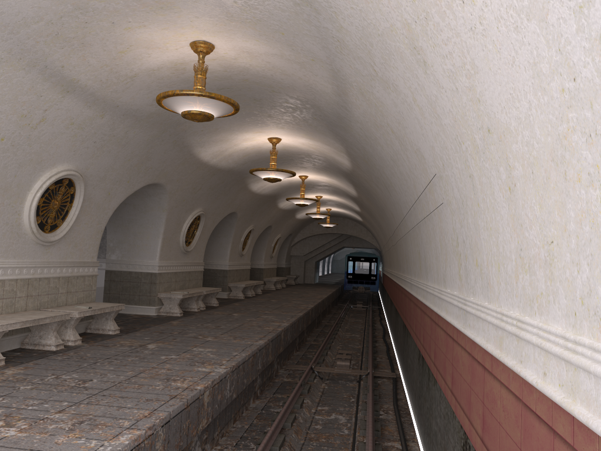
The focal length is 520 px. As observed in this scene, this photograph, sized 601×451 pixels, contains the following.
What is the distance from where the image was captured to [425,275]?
21.4ft

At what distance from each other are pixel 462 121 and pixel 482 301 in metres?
1.11

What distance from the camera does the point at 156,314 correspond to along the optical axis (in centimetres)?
1203

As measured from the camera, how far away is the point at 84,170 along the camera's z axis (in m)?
8.11

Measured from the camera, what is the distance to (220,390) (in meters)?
6.32

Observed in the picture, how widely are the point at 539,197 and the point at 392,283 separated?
1502 cm

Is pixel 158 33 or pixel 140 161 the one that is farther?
pixel 140 161

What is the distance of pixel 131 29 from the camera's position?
231 inches

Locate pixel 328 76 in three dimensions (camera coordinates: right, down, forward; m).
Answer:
(0.32, -1.72, 6.01)

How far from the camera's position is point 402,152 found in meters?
5.67

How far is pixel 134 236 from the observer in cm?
1215

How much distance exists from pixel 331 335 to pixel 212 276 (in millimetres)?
4586

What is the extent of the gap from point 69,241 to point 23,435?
4968mm

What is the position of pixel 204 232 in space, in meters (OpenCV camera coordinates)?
(-2.74, 0.19, 14.85)

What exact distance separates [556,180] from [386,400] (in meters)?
8.36

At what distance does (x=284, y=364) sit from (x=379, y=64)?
9.12 metres

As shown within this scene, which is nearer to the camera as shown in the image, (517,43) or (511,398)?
(517,43)

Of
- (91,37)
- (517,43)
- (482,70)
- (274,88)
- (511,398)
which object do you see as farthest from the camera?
(274,88)

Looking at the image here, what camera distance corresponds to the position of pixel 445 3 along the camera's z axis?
2.41 m

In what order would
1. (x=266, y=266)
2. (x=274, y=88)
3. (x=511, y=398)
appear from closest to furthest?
(x=511, y=398), (x=274, y=88), (x=266, y=266)

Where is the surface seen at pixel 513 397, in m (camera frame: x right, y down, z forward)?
(1.02, 0.83, 2.49)

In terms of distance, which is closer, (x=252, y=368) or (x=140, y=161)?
(x=252, y=368)

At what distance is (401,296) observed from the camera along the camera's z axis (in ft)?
38.6
